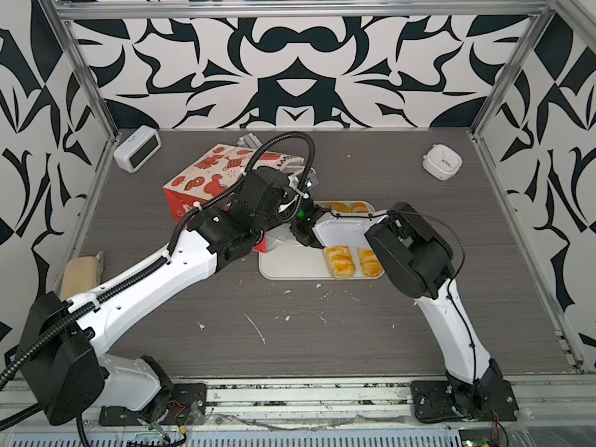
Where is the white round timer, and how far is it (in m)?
(442, 161), 1.110 m
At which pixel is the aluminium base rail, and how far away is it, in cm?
(328, 417), 74.1 cm
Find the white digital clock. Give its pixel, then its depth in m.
(138, 147), 1.089 m
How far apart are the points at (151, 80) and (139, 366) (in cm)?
78.6
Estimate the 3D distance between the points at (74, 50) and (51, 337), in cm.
85.4
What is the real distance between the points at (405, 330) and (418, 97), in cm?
68.5
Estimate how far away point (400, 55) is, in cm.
108.4
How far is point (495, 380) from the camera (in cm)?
66.1
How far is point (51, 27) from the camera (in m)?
0.967
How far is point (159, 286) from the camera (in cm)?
47.5
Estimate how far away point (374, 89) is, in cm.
117.4
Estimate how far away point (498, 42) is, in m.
1.034
